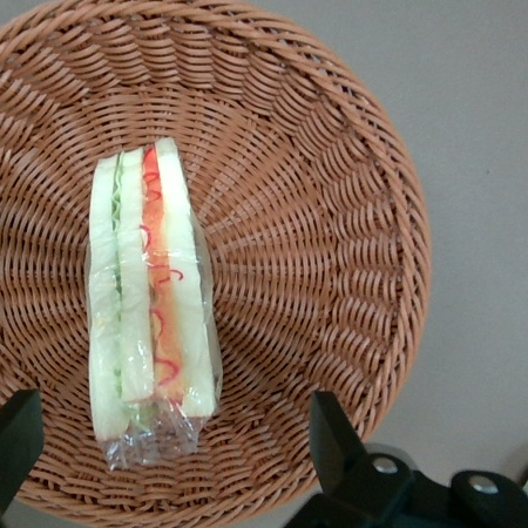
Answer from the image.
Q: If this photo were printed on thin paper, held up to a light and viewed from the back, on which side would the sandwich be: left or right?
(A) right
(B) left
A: A
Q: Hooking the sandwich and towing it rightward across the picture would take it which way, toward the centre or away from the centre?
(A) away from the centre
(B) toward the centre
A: B
